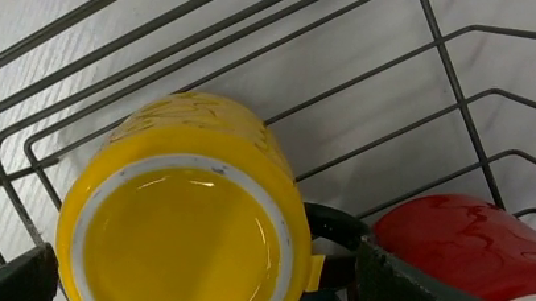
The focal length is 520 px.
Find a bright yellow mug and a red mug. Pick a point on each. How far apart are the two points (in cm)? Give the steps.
Bright yellow mug: at (184, 242), depth ≈ 15.9 cm
Red mug: at (464, 240), depth ≈ 19.2 cm
Gap in the image plane ≈ 10.3 cm
Depth gap = 19.2 - 15.9 = 3.3 cm
Straight-line distance = √(gap in the image plane² + depth gap²) = √(10.3² + 3.3²) = 10.8 cm
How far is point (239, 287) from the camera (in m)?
0.162
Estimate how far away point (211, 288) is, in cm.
16.2
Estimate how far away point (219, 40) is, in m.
0.249
